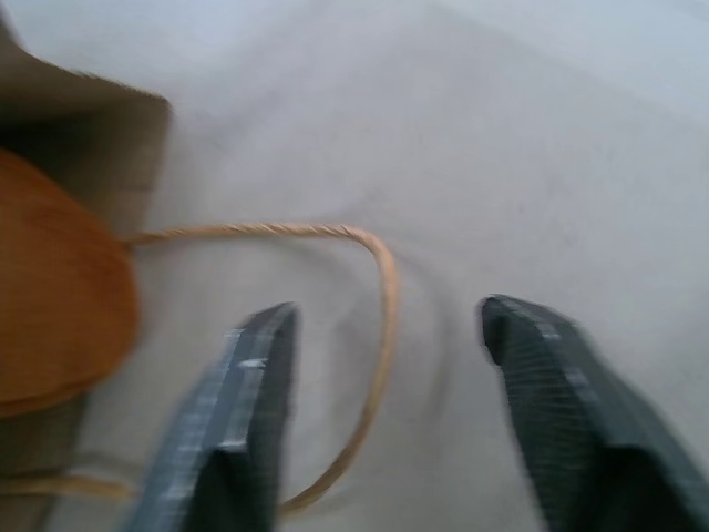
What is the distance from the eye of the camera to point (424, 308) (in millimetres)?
118

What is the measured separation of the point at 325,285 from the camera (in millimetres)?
126

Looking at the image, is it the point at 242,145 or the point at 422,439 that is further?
the point at 242,145

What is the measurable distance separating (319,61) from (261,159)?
5.0 cm

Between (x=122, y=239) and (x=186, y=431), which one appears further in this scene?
(x=122, y=239)

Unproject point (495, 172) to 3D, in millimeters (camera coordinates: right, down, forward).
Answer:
(46, -30, 138)

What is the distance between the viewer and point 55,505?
10.4 centimetres

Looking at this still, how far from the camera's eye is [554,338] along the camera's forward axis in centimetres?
7.5

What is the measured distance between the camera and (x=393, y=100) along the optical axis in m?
0.157

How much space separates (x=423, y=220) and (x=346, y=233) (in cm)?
2.4

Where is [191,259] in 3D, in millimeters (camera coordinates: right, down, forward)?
(-48, -2, 135)

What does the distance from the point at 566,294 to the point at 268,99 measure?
12.3cm

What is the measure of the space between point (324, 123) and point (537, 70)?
0.254ft

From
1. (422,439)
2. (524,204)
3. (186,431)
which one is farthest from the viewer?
(524,204)

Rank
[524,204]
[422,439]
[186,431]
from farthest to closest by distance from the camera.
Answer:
[524,204]
[422,439]
[186,431]

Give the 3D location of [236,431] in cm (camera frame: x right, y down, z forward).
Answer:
(-1.6, 2.3, 6.1)

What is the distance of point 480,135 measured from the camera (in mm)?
145

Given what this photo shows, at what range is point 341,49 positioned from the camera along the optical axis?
0.171 metres

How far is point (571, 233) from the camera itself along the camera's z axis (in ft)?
0.414

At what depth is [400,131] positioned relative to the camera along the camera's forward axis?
15.0cm

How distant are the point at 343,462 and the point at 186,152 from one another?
120 millimetres

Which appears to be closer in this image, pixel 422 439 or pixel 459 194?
pixel 422 439

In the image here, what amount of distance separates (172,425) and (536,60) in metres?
0.162
